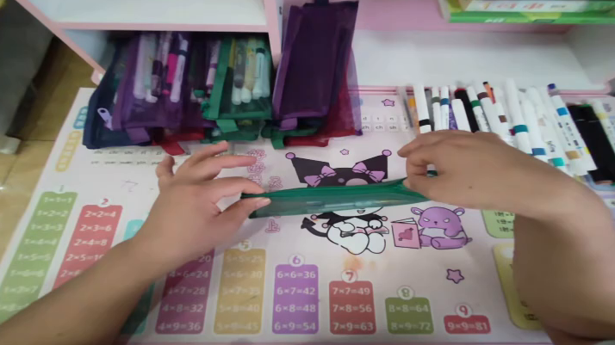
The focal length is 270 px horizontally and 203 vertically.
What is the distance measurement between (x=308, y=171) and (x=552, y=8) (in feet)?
1.09

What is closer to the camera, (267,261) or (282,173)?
(267,261)

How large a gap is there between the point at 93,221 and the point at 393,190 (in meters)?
0.34

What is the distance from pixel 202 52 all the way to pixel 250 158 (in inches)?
8.97

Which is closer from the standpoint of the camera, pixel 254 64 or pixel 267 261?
pixel 267 261

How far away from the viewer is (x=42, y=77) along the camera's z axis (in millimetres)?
1121

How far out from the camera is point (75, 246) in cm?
29.2

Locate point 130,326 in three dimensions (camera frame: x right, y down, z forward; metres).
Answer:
(-0.178, 0.207, 0.263)

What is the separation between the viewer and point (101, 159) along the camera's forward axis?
338mm

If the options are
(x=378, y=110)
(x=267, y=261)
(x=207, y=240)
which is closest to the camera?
(x=207, y=240)

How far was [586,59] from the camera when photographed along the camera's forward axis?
438 millimetres

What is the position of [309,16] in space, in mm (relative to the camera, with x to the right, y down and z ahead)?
(4, -291, 377)

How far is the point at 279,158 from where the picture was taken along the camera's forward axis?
34.8 centimetres

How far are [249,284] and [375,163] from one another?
0.24 m

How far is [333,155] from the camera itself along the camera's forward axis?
35.3 centimetres

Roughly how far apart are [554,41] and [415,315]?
1.974 ft

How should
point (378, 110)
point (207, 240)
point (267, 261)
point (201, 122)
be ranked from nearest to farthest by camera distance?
1. point (207, 240)
2. point (267, 261)
3. point (201, 122)
4. point (378, 110)

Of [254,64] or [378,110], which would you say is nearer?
[254,64]

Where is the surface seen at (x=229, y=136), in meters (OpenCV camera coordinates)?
(-0.097, -0.060, 0.332)

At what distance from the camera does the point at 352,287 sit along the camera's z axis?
288mm

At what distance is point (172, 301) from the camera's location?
274 millimetres

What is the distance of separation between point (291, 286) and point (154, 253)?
156mm

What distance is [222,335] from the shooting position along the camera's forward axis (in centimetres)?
26.3
